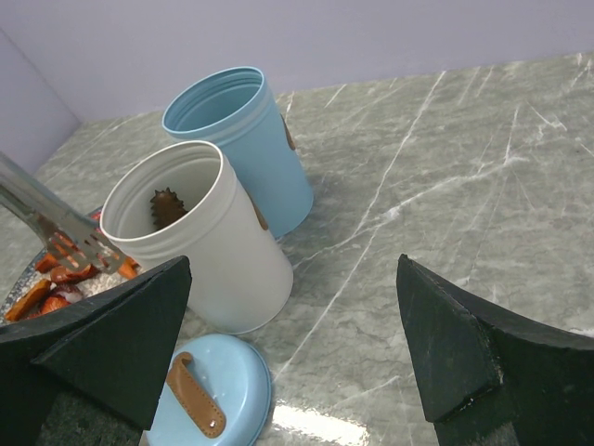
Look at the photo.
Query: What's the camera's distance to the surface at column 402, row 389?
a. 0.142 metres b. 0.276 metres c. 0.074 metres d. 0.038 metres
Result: b. 0.276 metres
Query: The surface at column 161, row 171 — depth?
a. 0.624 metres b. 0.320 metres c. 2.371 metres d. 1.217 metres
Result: b. 0.320 metres
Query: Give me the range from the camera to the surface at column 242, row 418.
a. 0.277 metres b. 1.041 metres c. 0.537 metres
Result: a. 0.277 metres
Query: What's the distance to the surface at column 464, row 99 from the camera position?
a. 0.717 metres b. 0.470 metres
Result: b. 0.470 metres
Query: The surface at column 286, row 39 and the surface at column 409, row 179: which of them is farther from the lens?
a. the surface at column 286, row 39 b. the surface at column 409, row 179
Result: a. the surface at column 286, row 39
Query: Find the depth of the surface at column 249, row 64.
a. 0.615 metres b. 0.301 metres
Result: a. 0.615 metres
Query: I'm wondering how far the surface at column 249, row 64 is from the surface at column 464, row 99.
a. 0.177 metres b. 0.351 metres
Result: b. 0.351 metres
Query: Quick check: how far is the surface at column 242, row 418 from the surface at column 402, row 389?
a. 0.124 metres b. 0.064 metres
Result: a. 0.124 metres
